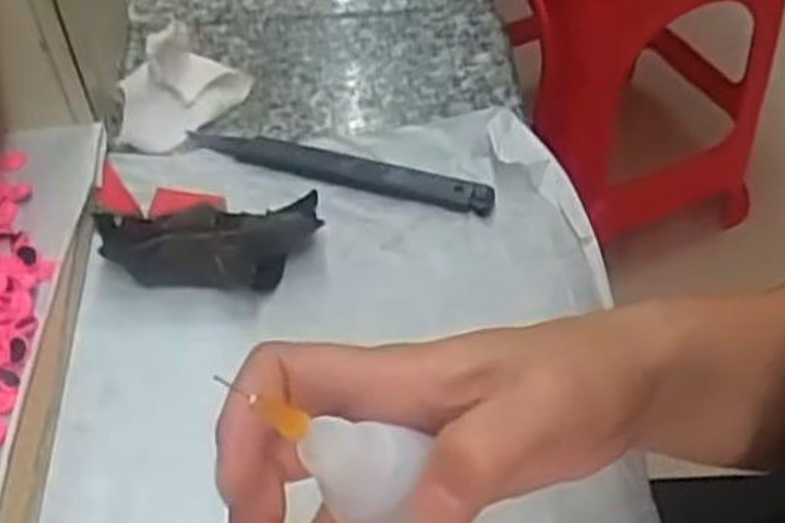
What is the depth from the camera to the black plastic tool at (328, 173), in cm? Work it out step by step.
Edge pixels: (189, 136), (495, 202)
True size parallel to the image plane ≈ 14.4 cm
Apparent size = √((495 − 189)² + (202 − 136)²) = 313 px
Focal length ≈ 940 px
Distance from the camera = focal length × true size ÷ apparent size = 940 × 14.4 ÷ 313 = 43.2 cm
